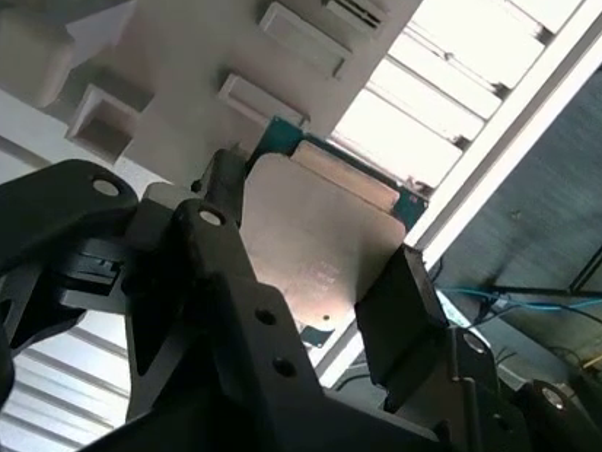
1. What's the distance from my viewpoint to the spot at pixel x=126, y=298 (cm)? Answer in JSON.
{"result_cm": 10.5}
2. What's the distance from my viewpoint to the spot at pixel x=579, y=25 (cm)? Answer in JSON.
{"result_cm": 36.0}
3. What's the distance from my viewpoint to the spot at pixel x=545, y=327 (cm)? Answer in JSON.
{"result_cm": 143.2}
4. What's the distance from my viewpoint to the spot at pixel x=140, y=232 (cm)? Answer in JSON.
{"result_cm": 10.5}
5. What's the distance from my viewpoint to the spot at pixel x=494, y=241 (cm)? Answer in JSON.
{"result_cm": 134.3}
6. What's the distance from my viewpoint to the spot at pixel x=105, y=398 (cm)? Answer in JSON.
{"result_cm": 47.4}
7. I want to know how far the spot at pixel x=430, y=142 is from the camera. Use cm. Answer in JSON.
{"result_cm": 39.0}
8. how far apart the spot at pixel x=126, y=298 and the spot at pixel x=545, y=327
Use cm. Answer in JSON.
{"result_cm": 149.0}
